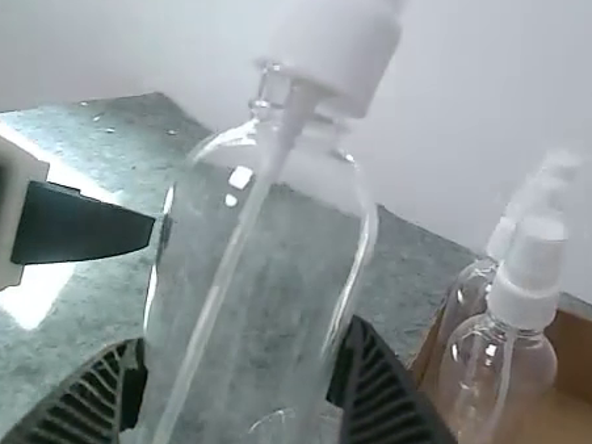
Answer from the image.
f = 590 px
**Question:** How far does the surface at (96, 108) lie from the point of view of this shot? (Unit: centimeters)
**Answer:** Approximately 72.0 centimeters.

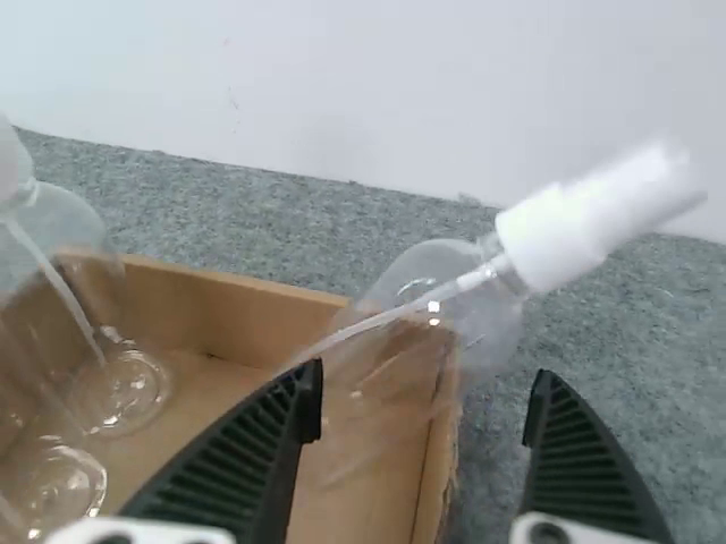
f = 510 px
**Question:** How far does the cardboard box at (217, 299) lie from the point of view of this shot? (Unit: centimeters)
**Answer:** Approximately 21.2 centimeters.

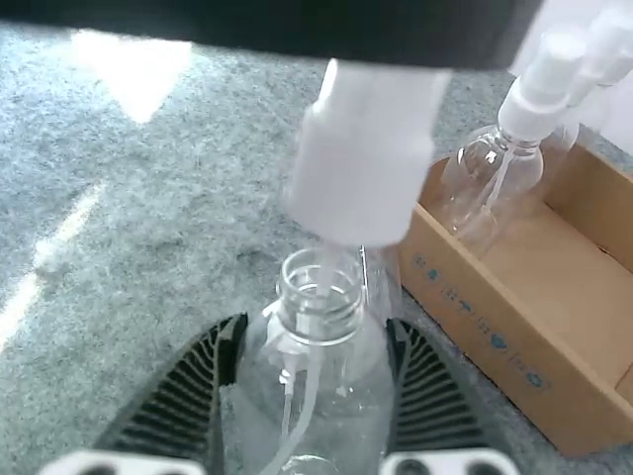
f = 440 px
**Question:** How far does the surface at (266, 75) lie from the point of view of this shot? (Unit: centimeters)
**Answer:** Approximately 37.4 centimeters.

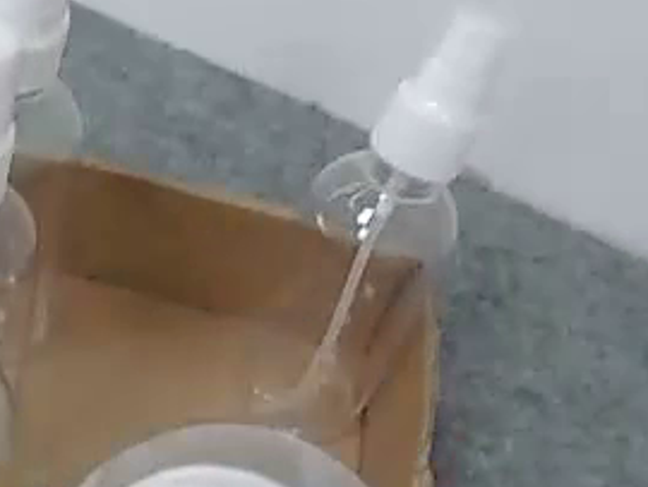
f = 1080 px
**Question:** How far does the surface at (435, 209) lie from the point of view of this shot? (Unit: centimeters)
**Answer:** Approximately 31.4 centimeters.

